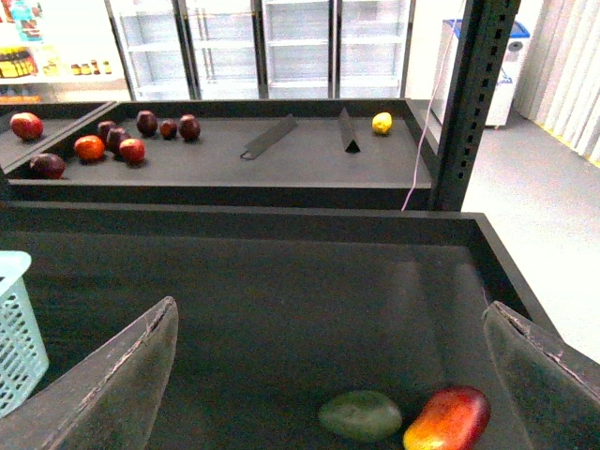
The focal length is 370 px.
**to reach the green avocado at 363,416 the gripper should move how much each direction in its frame**
right 2.6 in, down 13.6 in, forward 7.7 in

